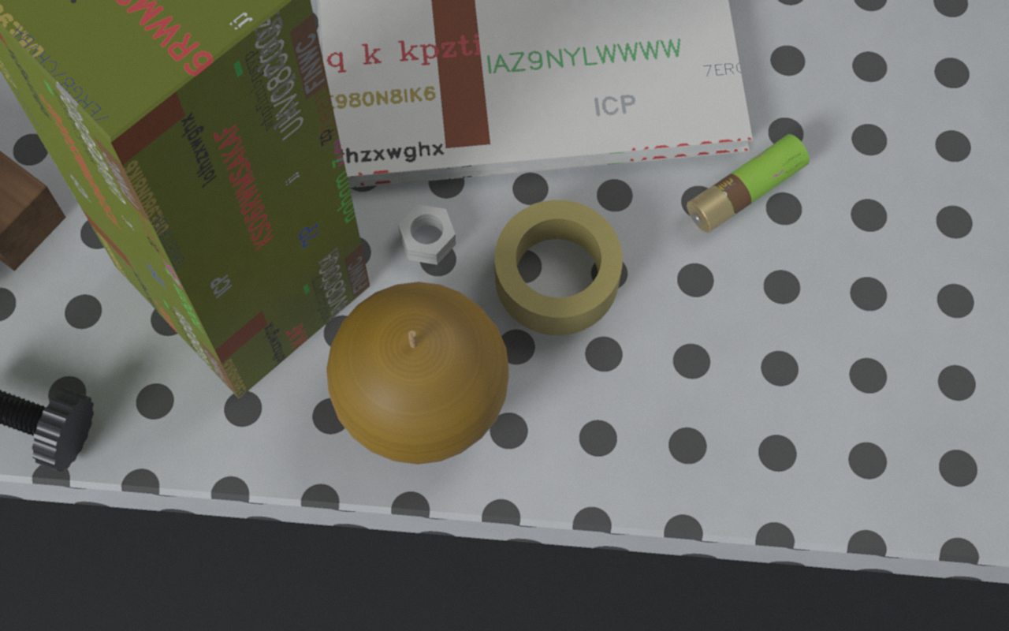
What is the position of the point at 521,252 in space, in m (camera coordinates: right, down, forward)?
(0.006, -0.024, 0.611)

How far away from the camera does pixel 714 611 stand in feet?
4.426

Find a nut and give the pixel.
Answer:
(426, 218)

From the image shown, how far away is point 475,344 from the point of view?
546mm

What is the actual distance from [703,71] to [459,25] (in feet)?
0.325

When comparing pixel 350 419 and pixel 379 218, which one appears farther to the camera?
pixel 379 218

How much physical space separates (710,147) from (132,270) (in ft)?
0.747

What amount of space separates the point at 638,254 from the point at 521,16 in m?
0.110

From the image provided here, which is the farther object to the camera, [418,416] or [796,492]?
[796,492]

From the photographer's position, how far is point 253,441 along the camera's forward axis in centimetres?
58.9

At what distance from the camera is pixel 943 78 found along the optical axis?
64.4cm

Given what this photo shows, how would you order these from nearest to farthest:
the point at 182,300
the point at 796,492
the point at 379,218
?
the point at 182,300, the point at 796,492, the point at 379,218

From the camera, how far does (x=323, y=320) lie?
0.600 m

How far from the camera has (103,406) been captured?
59.4cm

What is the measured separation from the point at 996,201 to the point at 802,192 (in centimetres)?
7.6

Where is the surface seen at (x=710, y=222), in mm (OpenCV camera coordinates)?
(79, -36, 608)

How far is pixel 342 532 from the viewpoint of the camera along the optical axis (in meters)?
1.373

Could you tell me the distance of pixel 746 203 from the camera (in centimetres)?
61.3
